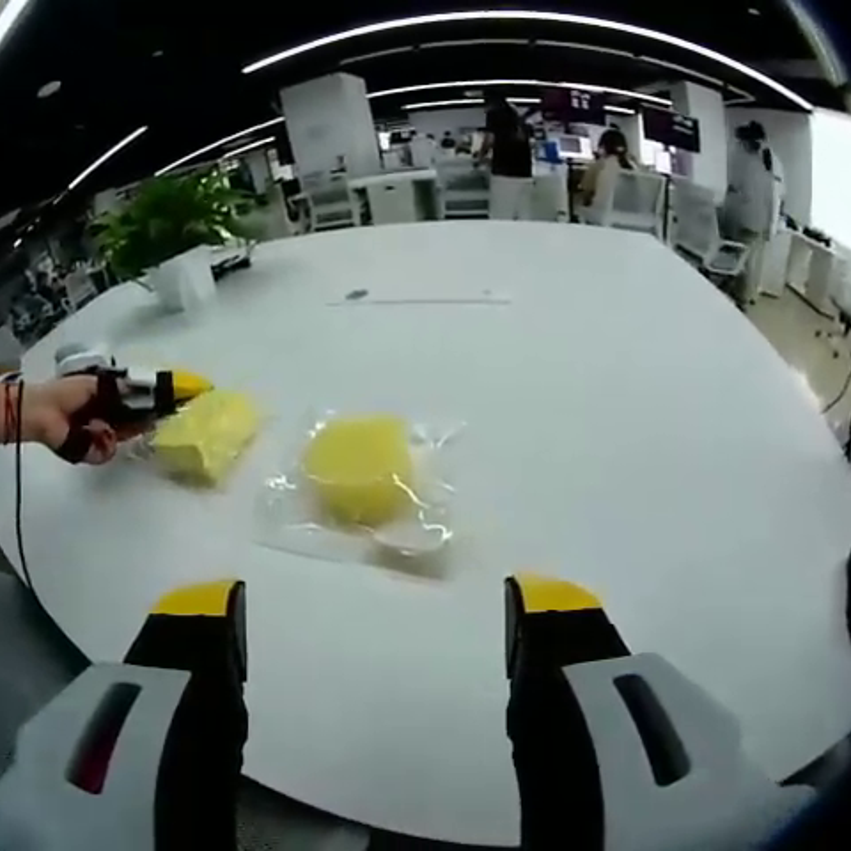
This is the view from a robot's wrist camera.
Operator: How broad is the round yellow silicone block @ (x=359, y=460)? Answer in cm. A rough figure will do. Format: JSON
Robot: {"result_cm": 7}
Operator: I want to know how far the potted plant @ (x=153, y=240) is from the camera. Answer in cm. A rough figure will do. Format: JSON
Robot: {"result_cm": 60}
